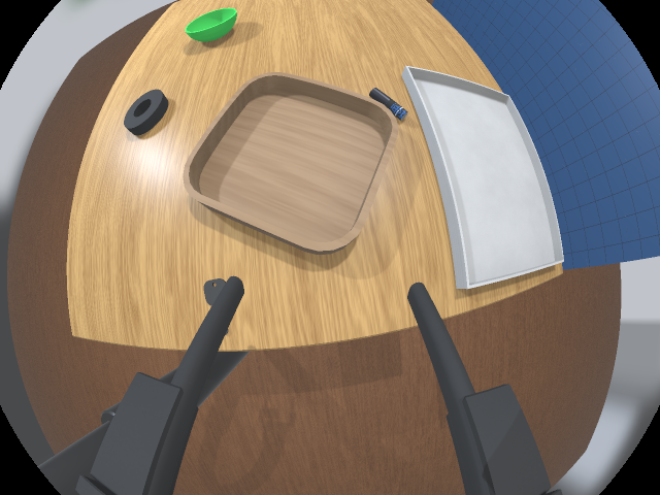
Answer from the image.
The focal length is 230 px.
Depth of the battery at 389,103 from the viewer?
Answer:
I'd say 22.0 cm.
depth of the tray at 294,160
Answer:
Roughly 21.0 cm.
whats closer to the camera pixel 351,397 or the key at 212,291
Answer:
Pretty sure it's the key at 212,291.
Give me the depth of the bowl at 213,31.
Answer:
Somewhere near 21.0 cm.
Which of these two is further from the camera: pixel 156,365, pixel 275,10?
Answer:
It would be pixel 156,365.
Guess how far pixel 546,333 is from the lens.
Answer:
That's 109.0 cm.
